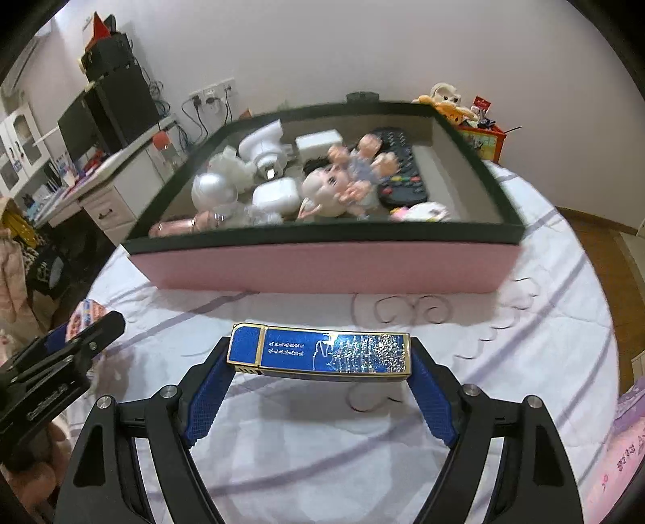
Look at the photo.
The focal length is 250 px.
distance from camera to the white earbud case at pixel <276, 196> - 20.3 cm
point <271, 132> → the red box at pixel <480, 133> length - 86.4 cm
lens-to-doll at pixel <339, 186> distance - 17.3 cm
